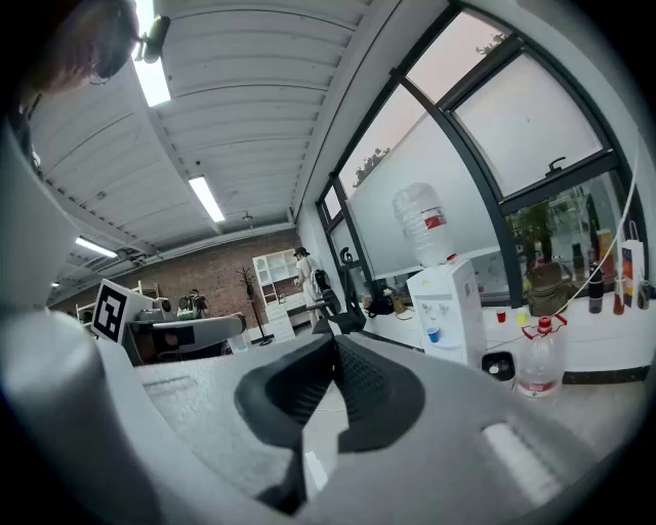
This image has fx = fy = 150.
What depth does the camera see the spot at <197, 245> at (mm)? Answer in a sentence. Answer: The depth of the spot at <197, 245> is 2861 millimetres.
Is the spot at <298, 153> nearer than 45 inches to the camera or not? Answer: No.
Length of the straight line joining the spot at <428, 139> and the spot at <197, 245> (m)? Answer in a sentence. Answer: The actual distance between the spot at <428, 139> and the spot at <197, 245> is close to 4.323 metres.
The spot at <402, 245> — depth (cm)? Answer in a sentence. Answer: Looking through the camera, the spot at <402, 245> is about 161.1 centimetres away.
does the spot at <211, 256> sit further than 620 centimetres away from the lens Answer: No.
